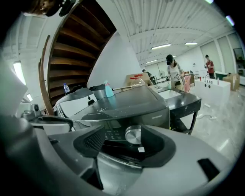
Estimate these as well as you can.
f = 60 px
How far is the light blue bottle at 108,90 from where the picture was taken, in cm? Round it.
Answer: 62
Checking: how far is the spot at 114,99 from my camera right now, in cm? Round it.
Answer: 42
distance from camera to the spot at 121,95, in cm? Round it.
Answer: 48
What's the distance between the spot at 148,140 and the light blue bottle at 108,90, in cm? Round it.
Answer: 60
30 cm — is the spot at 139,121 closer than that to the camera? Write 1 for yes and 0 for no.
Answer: 1
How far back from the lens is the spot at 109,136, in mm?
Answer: 186
